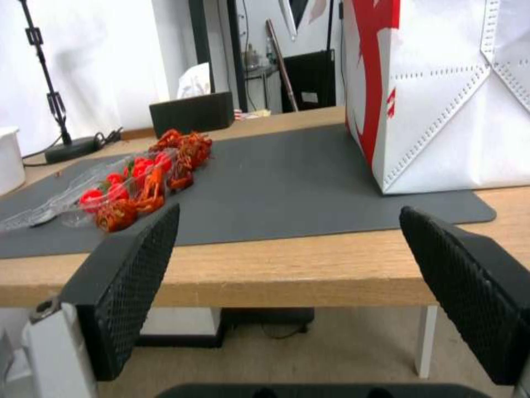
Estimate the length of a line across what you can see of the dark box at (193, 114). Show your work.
Physical span ≈ 23.8 cm
Edge pixels: (153, 122), (233, 108)
Span in pixels = √((233 - 153)² + (122 - 108)²) = 81 px
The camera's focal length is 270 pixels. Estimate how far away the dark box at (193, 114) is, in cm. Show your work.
Depth = focal length × physical span / span in pixels = 270 × 23.8 / 81 = 79.3 cm
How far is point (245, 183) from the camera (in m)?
0.409
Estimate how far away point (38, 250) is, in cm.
33.0
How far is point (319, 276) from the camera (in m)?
0.218
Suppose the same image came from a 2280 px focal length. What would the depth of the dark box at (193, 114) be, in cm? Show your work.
Depth = focal length × physical span / span in pixels = 2280 × 23.8 / 81 = 669.9 cm
